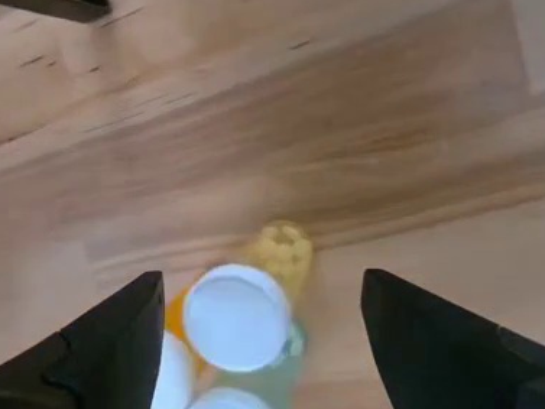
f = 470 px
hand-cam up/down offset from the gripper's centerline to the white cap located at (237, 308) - Down by 0.3in
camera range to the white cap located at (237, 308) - 4.5in
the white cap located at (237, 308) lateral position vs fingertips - Left by 0.3in
